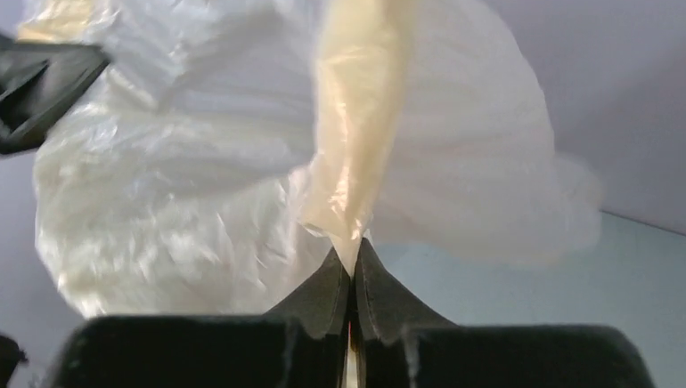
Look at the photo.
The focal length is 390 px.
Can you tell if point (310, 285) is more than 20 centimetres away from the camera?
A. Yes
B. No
B

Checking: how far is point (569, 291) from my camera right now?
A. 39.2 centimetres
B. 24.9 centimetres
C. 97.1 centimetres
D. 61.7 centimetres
D

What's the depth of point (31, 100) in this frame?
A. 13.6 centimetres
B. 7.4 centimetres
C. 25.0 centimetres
C

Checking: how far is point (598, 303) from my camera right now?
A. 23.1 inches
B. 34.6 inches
A

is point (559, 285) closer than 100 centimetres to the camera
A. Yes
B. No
A

